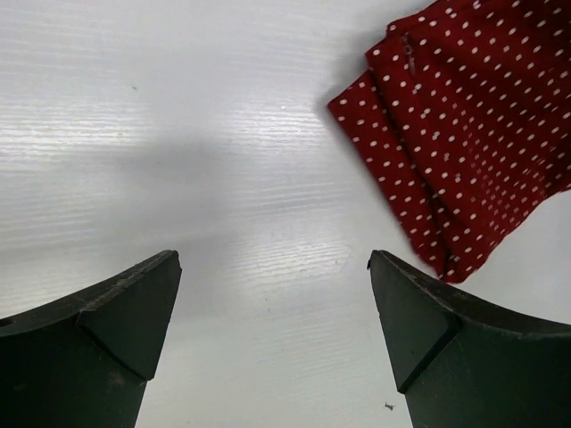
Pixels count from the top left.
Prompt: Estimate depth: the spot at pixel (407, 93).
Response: About 23.3cm.

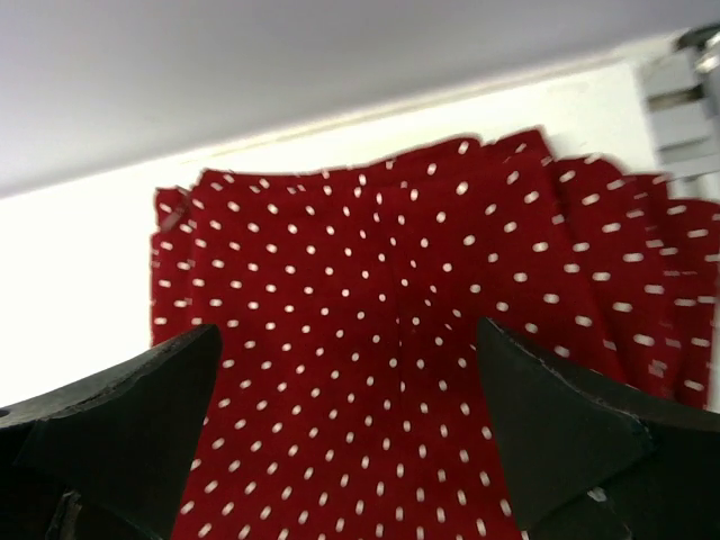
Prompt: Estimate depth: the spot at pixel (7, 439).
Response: About 6.1cm.

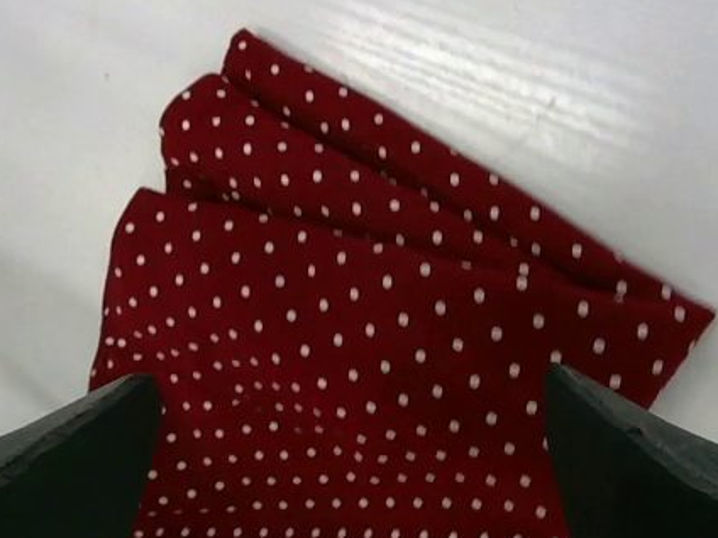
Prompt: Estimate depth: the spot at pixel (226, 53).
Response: About 26.0cm.

